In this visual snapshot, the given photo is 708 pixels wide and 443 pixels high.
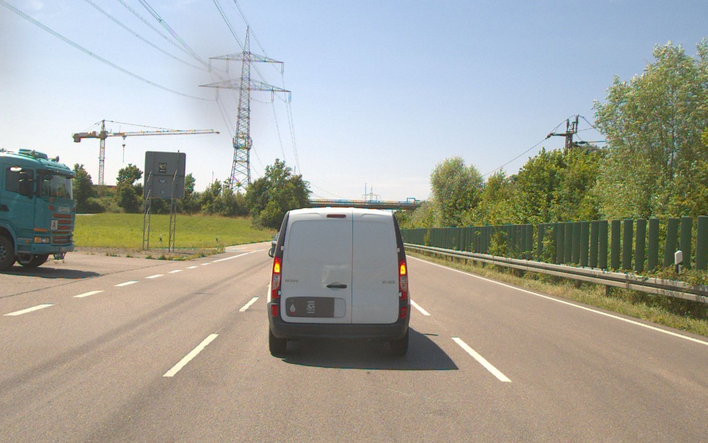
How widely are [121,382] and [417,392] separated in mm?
2916

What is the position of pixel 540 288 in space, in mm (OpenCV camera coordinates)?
(5466, 1876, 20534)

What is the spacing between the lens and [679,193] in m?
21.1

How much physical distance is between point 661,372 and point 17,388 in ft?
22.5

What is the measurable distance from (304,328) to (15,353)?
3.58 metres

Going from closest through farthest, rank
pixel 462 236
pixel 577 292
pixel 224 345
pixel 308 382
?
1. pixel 308 382
2. pixel 224 345
3. pixel 577 292
4. pixel 462 236

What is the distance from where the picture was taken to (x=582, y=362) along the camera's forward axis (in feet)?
28.0

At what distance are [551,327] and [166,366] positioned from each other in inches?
264

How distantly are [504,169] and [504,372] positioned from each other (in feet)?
131

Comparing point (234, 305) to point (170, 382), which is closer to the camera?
point (170, 382)

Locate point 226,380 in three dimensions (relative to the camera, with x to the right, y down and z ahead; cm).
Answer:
(-130, 154, 709)

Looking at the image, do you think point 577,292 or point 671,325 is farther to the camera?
point 577,292

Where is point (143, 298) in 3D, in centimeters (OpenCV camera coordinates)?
(-464, 161, 1538)

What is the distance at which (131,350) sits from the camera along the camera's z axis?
870 centimetres

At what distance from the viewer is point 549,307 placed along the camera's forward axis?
15000mm

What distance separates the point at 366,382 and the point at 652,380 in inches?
120

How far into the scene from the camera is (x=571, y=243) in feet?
67.9

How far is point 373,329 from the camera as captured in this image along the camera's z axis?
26.8 ft

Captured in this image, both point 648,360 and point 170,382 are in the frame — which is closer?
point 170,382

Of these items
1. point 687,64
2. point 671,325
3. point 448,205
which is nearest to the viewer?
point 671,325

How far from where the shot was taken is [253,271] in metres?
26.3

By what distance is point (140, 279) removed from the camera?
20583 millimetres

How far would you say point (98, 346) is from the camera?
8916 mm
